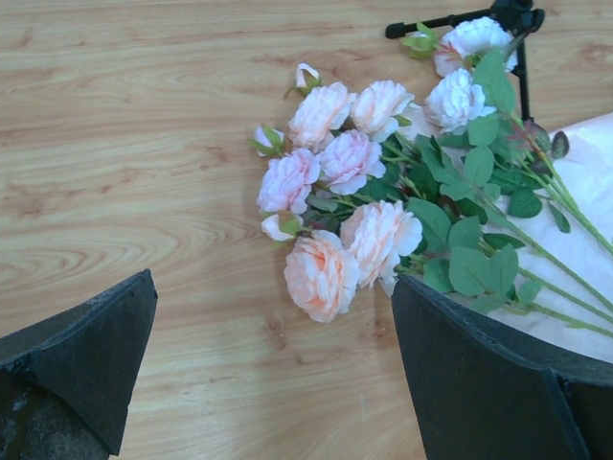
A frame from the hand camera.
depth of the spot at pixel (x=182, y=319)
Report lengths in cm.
35.6
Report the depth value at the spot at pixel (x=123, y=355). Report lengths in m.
0.113
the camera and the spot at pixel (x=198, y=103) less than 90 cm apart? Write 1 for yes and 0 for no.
1
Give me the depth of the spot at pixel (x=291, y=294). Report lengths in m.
0.355
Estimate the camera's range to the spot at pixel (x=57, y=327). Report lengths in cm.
8.8
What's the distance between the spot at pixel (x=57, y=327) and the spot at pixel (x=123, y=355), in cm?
2.8
